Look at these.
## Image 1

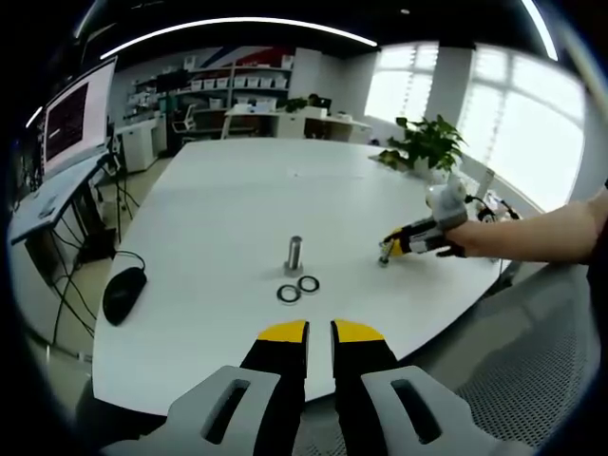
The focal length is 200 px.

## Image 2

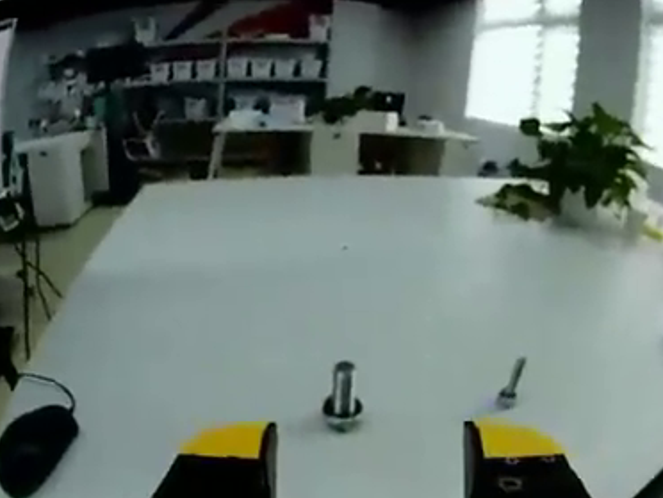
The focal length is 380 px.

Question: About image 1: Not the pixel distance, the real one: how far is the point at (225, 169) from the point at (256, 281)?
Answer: Approx. 19.3 inches

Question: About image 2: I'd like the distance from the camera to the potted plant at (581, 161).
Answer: Approx. 31.0 inches

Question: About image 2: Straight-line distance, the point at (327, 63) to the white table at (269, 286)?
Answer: Approx. 212.8 inches

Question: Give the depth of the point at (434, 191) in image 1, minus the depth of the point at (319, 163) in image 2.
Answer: -113.7 inches

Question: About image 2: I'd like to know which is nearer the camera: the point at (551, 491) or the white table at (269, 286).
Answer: The point at (551, 491)

